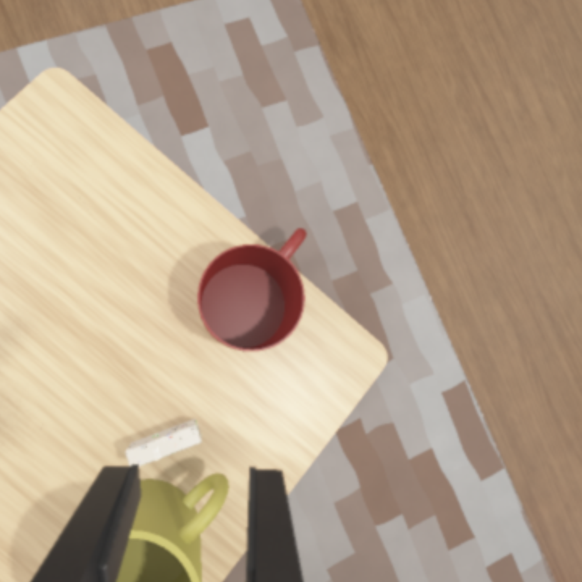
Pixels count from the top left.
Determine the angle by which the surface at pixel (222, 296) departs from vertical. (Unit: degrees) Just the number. 90
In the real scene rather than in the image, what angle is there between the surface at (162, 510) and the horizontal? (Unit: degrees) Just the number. 90
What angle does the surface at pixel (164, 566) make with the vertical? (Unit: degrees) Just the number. 90
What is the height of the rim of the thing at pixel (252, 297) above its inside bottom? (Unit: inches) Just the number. 2.5
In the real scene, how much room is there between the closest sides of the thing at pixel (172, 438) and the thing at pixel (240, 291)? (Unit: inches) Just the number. 2.4
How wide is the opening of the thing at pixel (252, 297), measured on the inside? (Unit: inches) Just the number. 2.9
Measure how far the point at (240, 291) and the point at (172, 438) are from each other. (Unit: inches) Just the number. 5.0
